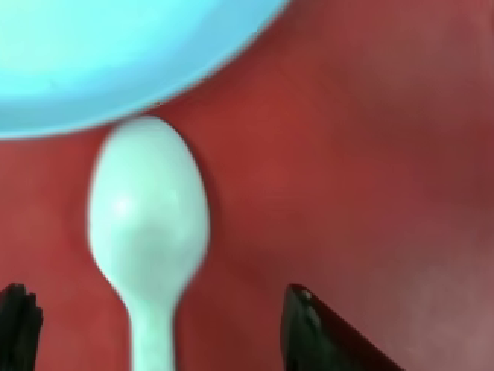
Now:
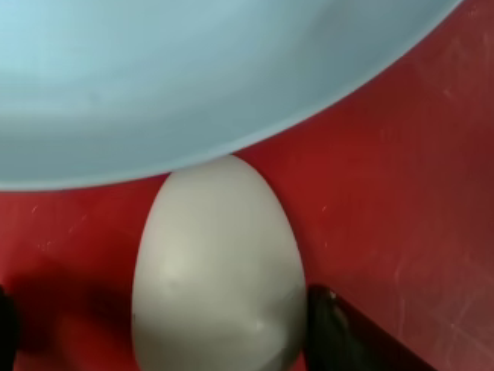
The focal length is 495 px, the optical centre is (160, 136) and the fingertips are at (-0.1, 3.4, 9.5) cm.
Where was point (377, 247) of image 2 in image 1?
[255, 172]
